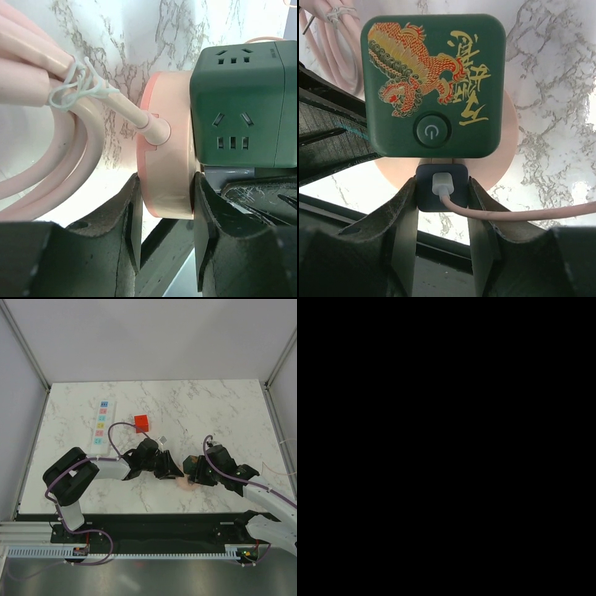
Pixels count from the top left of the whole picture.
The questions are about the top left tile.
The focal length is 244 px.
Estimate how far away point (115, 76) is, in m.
0.154
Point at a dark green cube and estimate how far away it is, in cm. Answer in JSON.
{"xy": [251, 105], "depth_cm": 10.9}
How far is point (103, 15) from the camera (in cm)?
13.2
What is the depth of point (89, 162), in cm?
10.4
